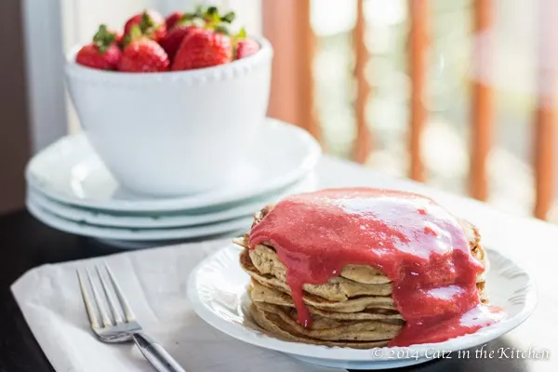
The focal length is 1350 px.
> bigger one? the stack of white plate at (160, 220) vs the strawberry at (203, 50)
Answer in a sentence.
The stack of white plate comes out bigger.
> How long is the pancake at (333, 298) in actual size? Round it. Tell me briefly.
Roughly 0.13 m.
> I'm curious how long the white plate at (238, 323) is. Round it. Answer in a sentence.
I'd say 0.19 m.
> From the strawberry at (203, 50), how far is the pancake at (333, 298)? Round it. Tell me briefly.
Roughly 0.28 m in a straight line.
